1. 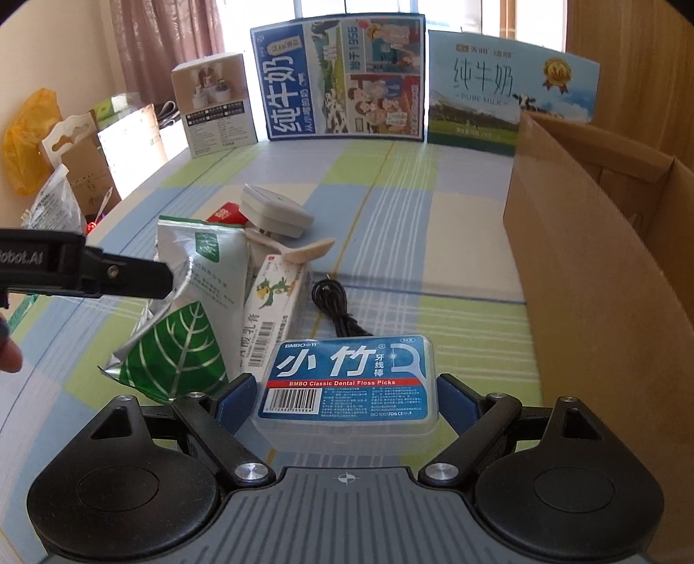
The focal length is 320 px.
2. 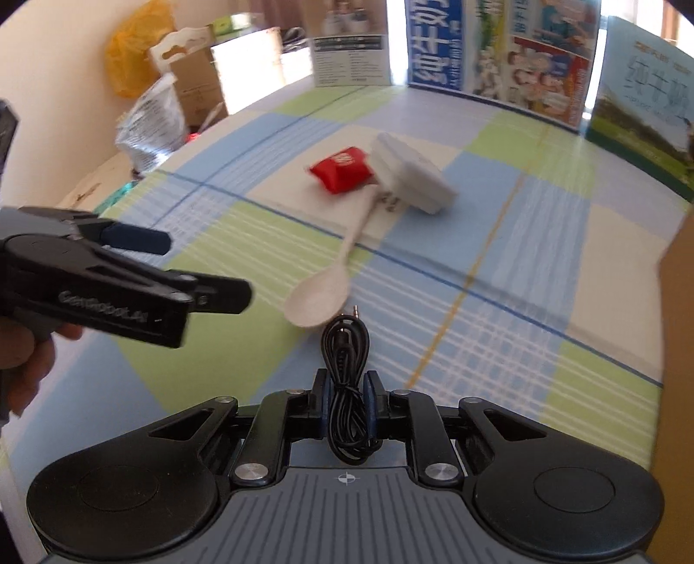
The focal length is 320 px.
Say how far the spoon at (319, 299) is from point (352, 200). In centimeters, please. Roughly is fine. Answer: 11
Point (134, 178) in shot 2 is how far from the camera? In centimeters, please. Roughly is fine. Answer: 87
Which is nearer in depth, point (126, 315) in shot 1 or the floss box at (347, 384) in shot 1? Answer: floss box at (347, 384) in shot 1
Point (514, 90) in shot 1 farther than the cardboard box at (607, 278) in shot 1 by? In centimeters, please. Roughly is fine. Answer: 25
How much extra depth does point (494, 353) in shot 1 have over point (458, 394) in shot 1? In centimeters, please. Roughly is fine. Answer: 11
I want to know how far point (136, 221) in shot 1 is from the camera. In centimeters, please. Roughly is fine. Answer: 39
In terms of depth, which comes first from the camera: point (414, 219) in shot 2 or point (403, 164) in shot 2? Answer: point (403, 164) in shot 2
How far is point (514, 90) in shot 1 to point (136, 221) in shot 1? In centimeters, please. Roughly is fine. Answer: 59
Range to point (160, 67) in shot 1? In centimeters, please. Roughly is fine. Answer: 119
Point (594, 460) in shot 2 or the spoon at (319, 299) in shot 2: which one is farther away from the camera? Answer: spoon at (319, 299) in shot 2
